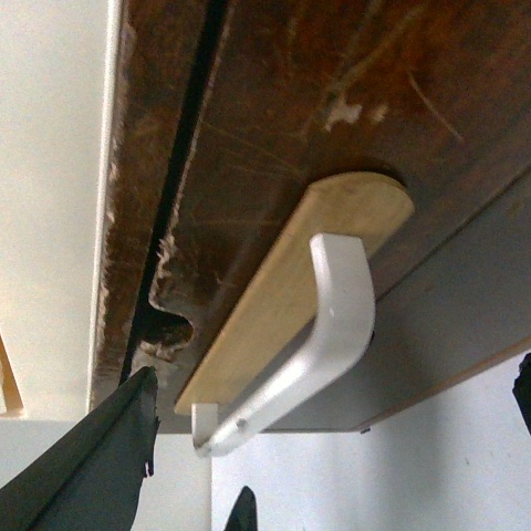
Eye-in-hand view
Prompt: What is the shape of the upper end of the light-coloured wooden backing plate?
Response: Rounded

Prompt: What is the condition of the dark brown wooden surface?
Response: The dark wood is worn, with visible scratches and chipped patches.

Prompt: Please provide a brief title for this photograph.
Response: White Handle on Worn Wood

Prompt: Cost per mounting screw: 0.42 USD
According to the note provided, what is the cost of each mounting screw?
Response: Each mounting screw costs 0.42 USD.

